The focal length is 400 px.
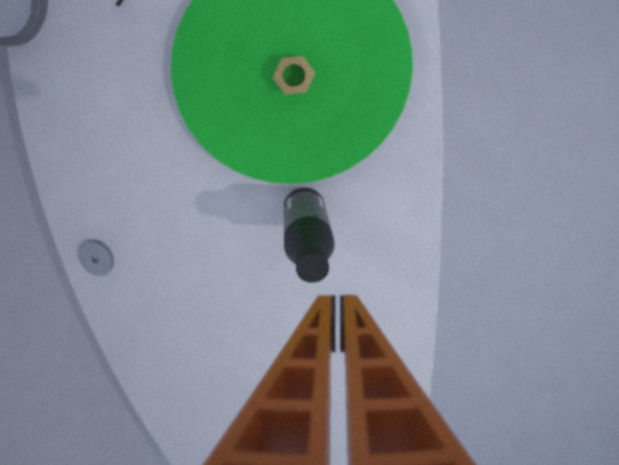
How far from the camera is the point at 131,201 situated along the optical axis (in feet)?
1.521

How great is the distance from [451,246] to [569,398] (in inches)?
60.42

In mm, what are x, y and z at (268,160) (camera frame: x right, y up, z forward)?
(-46, 81, 441)

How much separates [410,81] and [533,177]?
1.107 meters

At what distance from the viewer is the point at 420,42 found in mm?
402

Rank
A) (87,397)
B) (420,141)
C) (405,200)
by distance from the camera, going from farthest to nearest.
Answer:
(87,397) → (405,200) → (420,141)

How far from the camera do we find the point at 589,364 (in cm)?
179.4

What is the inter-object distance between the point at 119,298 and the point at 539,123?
4.384 feet

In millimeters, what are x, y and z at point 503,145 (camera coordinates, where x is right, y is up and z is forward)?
(652, 289, 1210)

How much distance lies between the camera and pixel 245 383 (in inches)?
23.91

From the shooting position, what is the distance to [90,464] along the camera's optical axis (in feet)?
2.086

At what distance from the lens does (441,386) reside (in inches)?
66.80

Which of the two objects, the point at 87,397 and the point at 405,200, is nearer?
the point at 405,200

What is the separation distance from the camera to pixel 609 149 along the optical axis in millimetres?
1235

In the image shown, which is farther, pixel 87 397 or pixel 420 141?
pixel 87 397

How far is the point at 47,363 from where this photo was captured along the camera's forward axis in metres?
0.596

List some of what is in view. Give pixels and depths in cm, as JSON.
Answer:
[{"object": "bottle", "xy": [308, 234], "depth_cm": 36.9}, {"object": "plate", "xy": [290, 23], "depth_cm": 38.4}, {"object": "nut", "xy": [302, 84], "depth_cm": 39.5}, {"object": "gear", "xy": [97, 251], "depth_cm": 48.2}]

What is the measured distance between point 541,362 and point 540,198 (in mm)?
947
